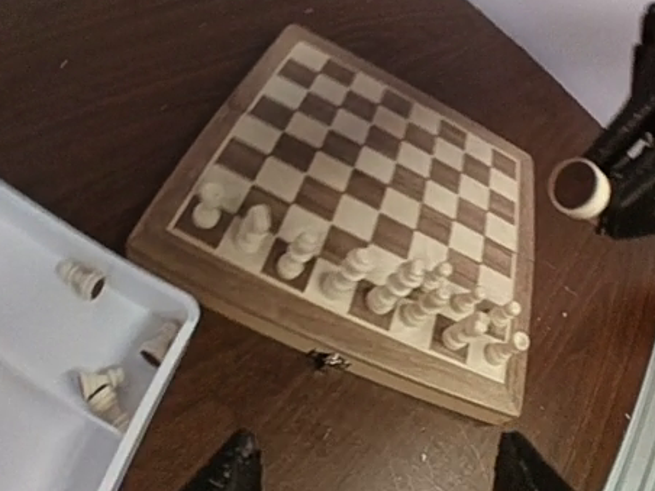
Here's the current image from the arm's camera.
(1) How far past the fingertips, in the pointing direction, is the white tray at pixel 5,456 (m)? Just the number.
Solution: 0.047
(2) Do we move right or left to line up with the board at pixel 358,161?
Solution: left
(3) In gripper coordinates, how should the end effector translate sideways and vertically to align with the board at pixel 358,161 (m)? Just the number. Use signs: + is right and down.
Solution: -0.017, 0.042
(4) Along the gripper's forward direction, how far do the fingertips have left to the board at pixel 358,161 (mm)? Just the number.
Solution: 302
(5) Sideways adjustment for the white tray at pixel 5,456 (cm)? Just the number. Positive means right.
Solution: -19.8
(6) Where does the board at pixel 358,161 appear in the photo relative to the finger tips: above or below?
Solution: above
